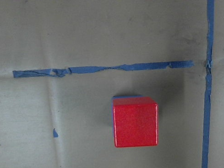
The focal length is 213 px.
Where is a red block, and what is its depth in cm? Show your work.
Location: (135, 123)
Endpoints: (113, 121), (158, 121)
Span in pixels = 158 - 113 = 45 px
Real span ≈ 5.4 cm
Distance = focal length * real span / span in pixels = 213 * 5.4 / 45 = 25.6 cm
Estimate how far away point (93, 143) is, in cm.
35.9
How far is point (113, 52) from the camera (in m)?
0.325
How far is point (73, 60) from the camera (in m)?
0.327
